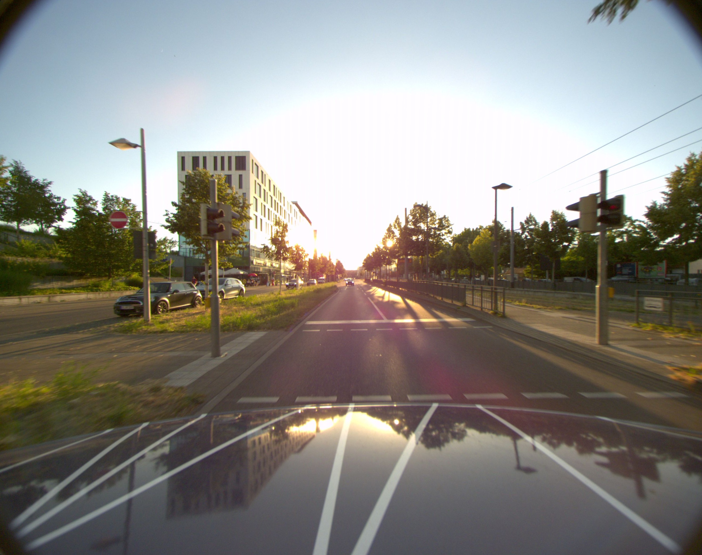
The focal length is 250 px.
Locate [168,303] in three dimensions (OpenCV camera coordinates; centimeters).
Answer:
(-805, 101, 1080)

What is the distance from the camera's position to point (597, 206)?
5053 mm

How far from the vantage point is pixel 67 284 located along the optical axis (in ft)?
59.0

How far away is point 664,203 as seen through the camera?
21267 mm

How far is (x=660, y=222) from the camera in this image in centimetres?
2055

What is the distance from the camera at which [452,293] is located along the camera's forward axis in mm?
12174

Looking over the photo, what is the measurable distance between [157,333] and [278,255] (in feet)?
44.2

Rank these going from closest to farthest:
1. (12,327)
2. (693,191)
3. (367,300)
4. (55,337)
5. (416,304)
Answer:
(55,337) < (12,327) < (416,304) < (367,300) < (693,191)

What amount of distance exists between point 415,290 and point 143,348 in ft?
54.8

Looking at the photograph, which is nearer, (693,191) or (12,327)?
(12,327)

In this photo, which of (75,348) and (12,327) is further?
(12,327)

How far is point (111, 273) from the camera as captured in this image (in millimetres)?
19462

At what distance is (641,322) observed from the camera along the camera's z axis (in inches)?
311

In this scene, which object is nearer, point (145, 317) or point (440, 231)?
point (145, 317)

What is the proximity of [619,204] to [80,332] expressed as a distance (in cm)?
1447

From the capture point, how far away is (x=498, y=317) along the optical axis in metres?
8.61

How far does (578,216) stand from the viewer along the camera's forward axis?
17.3 feet

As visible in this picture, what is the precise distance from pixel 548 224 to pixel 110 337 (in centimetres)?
2775

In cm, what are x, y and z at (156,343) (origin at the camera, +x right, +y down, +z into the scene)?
(-524, 169, 658)

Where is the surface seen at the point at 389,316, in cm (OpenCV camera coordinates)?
(155, 151, 1034)

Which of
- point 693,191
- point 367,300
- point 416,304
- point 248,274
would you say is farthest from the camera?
point 248,274

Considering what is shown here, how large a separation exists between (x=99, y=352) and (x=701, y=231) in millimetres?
35692

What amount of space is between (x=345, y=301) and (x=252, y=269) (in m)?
35.9
